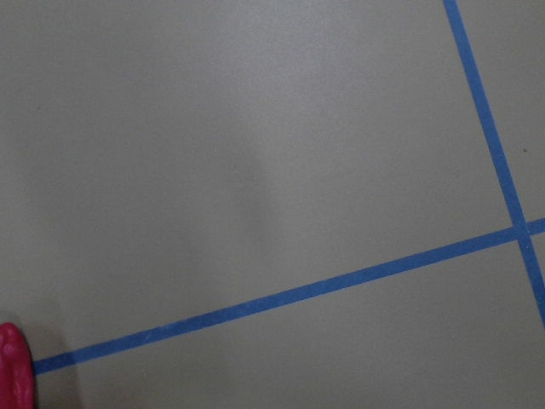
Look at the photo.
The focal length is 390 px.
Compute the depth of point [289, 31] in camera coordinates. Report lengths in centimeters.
30.2cm.
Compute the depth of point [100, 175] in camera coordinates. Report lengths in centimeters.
29.4cm.
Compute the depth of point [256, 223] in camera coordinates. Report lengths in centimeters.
29.2cm.
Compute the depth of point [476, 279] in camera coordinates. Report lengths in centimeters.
28.9cm.
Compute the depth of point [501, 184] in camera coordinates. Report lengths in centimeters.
29.4cm.
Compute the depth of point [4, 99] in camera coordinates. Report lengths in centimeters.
29.8cm.
